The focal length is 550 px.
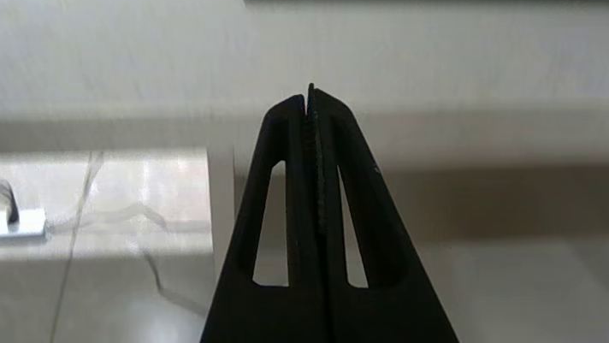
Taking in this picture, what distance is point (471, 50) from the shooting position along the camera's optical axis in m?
0.418

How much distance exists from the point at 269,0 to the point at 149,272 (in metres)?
0.888

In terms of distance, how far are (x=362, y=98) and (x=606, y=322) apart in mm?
528

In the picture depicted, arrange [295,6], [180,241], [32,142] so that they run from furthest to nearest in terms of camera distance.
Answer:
[180,241] > [295,6] > [32,142]

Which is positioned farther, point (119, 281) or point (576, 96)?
point (119, 281)

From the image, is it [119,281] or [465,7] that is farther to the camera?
[119,281]

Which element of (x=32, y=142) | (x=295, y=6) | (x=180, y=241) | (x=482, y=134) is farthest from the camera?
(x=180, y=241)

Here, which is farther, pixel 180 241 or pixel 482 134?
pixel 180 241

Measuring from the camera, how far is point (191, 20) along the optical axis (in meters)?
0.424

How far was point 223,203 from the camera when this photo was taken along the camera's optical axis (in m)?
0.404

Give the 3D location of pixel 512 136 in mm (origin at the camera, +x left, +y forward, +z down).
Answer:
(-147, 401, -26)

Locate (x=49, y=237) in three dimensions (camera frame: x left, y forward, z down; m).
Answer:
(0.588, 1.239, 0.151)

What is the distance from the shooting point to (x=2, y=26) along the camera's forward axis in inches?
15.90

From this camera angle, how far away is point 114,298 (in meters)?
1.154

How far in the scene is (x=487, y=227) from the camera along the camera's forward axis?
789mm

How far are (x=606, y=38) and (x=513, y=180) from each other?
17.10 inches

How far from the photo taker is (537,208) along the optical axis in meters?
0.820

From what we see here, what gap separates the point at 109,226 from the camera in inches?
50.11

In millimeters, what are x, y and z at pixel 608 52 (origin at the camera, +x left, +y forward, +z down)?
(-231, 430, -91)

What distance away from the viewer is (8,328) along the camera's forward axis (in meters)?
1.091

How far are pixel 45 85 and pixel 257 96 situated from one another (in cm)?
14.3

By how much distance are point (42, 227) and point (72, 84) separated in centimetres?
102.0

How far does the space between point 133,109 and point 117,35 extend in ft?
0.303
